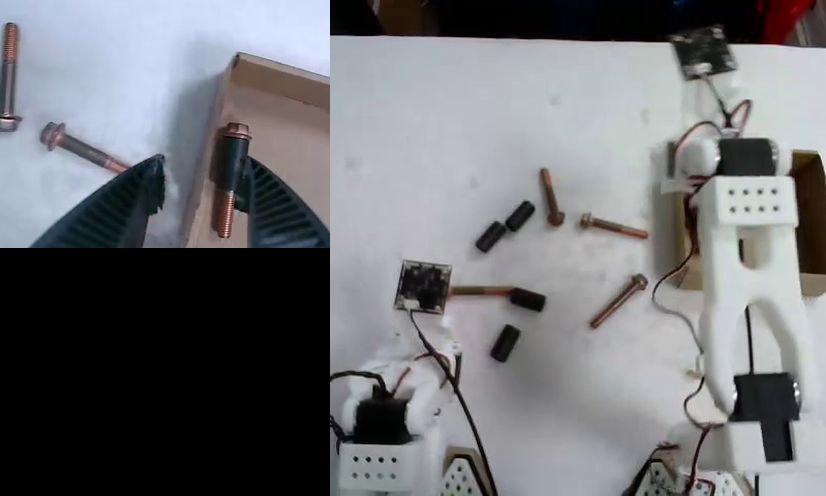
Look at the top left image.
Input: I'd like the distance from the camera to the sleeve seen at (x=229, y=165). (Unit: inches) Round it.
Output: 9 in
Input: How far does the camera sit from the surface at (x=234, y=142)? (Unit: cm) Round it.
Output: 23 cm
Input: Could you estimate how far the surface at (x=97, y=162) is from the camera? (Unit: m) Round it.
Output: 0.24 m
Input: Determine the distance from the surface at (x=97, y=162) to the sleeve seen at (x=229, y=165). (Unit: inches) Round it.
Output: 3 in
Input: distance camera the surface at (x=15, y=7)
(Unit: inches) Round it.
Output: 10 in
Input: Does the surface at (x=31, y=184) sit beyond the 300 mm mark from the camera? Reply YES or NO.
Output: NO
